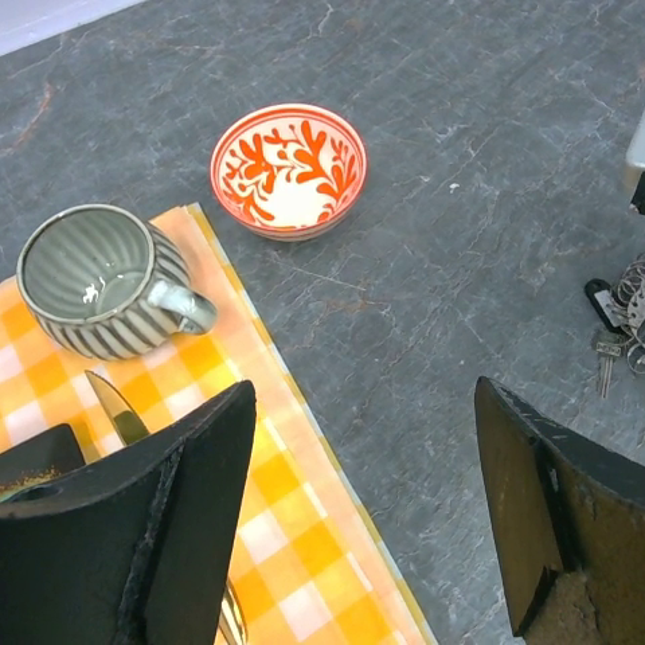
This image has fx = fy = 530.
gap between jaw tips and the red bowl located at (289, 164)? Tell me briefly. The red bowl located at (289, 164) sits 12.7 in from the gripper's fingertips.
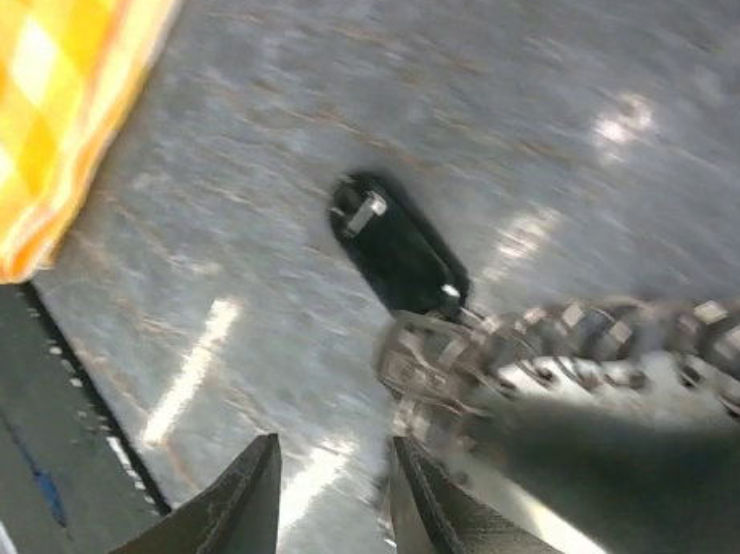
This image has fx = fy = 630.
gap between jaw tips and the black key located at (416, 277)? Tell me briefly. The black key located at (416, 277) sits 1.9 in from the gripper's fingertips.
